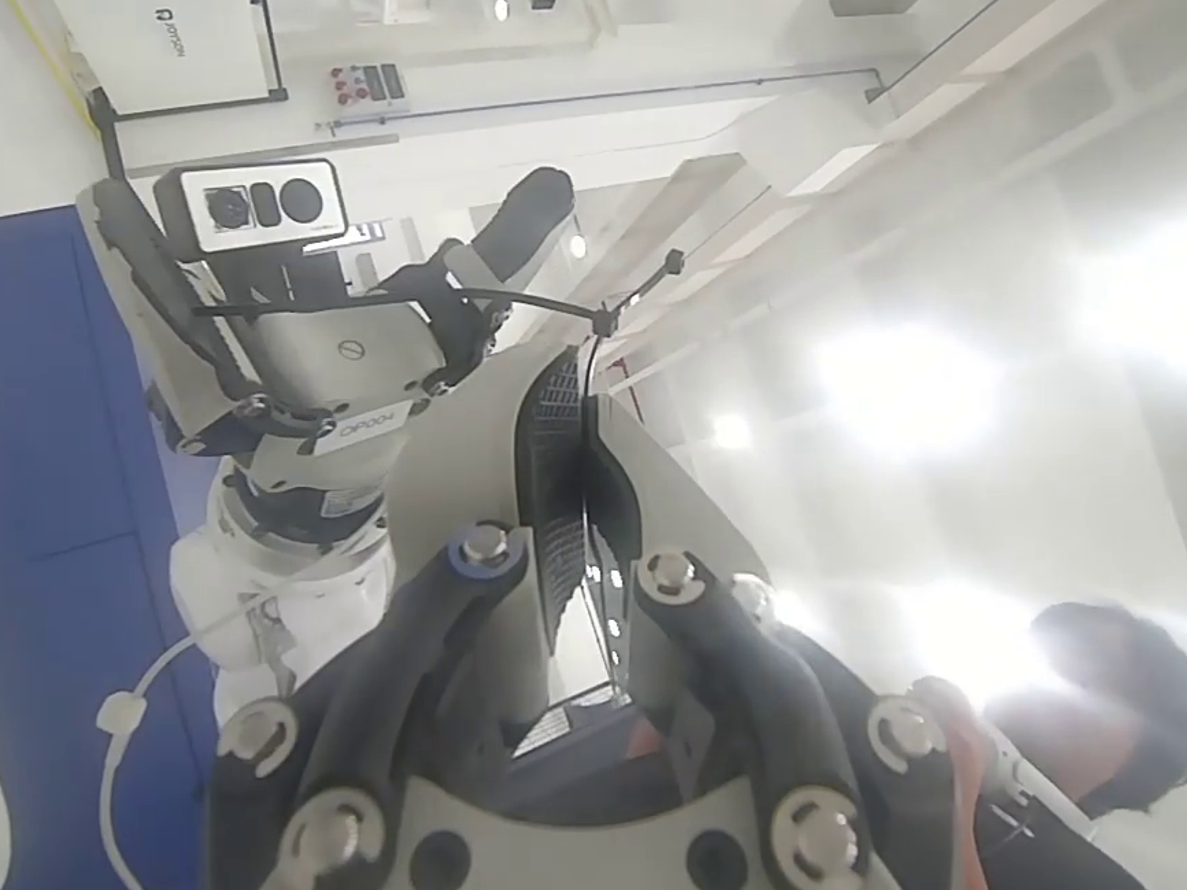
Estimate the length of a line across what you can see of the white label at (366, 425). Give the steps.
Real size ≈ 3.2 cm
Opposite edges: (314, 443), (409, 411)
Size in pixels = √((409 - 314)² + (443 - 411)²) = 100 px
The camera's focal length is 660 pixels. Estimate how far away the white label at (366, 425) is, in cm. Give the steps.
Distance = focal length × real size / size in pixels = 660 × 3.2 / 100 = 21.1 cm
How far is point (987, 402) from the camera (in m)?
6.311
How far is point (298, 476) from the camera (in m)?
0.217
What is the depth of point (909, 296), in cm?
679.9
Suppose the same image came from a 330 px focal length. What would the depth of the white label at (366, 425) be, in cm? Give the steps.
Distance = focal length × real size / size in pixels = 330 × 3.2 / 100 = 10.6 cm
